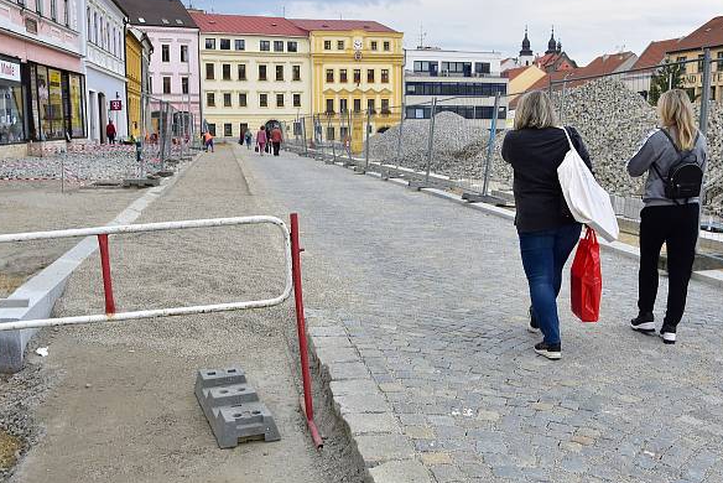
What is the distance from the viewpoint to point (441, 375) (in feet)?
16.6

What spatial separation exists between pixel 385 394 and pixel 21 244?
686 cm

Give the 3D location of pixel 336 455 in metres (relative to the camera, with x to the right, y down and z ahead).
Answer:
(-0.13, 1.11, 4.17)

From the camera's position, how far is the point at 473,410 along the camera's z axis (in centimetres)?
444

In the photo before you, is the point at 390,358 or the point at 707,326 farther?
the point at 707,326

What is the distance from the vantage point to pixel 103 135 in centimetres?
4417

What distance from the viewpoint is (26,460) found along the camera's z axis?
4.15 m

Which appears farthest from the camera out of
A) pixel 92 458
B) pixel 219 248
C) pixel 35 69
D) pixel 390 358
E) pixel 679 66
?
pixel 35 69

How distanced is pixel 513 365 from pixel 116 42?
1978 inches

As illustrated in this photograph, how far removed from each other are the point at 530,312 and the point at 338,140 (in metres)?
33.2

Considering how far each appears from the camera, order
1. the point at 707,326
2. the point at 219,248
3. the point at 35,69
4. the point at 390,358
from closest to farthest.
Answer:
the point at 390,358 → the point at 707,326 → the point at 219,248 → the point at 35,69

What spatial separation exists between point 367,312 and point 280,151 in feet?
142

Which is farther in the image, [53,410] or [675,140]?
[675,140]

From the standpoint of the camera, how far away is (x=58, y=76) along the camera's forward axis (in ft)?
112

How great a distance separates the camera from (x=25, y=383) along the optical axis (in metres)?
5.25

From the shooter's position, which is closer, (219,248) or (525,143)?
(525,143)

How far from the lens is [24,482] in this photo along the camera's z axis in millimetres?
3908

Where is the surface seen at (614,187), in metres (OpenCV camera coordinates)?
(5.35, -1.13, 17.25)

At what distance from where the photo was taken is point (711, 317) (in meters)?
6.65

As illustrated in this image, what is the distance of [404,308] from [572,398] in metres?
2.38

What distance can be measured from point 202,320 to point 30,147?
25722 mm

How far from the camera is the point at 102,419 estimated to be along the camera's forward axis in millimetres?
4656

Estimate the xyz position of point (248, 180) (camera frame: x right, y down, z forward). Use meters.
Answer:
(-3.00, -1.62, 21.36)
